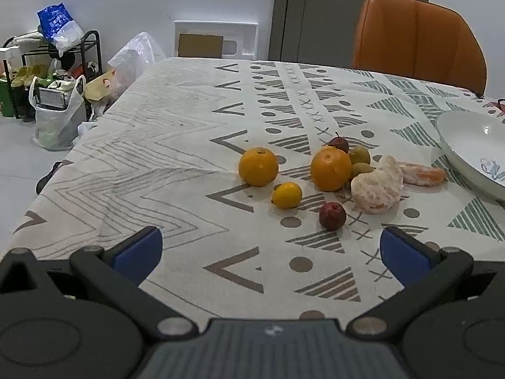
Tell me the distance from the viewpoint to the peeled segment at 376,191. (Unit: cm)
About 30.5 cm from the camera.

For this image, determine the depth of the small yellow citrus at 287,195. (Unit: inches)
Looks like 11.9 in.

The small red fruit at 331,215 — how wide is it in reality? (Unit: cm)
The small red fruit at 331,215: about 2.5 cm.

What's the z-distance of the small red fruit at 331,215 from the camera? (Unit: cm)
Depth: 28.6 cm.

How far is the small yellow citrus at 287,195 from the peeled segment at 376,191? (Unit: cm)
Estimated: 8.6 cm.

